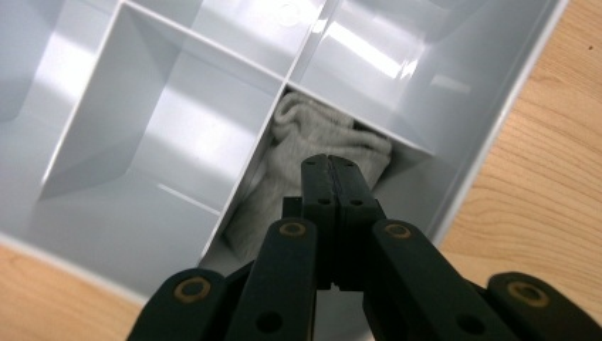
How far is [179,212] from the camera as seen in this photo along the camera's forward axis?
0.479ft

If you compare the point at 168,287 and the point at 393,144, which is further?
the point at 393,144

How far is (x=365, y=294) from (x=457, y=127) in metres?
0.064

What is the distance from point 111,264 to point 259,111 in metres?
0.096

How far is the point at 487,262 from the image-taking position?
17.2 centimetres

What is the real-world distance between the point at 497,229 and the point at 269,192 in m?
0.131

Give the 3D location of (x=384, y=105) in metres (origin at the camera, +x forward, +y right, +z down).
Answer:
(0.160, 0.044, -0.034)

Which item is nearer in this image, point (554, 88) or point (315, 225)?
point (315, 225)

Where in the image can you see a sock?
(313, 152)

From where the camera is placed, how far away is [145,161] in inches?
6.31

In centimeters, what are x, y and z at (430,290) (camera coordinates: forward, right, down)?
(5.3, 2.3, 2.1)

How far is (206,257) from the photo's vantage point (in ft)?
0.380

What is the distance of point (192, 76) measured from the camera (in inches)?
6.15

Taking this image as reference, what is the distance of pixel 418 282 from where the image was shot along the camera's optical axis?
5.5cm

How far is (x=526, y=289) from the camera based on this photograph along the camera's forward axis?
5.6 centimetres

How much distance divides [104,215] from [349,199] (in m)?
0.096

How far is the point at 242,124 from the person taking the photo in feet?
0.524

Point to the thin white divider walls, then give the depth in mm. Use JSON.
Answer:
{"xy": [259, 142], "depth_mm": 109}

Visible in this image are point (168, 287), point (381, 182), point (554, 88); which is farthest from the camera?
point (554, 88)
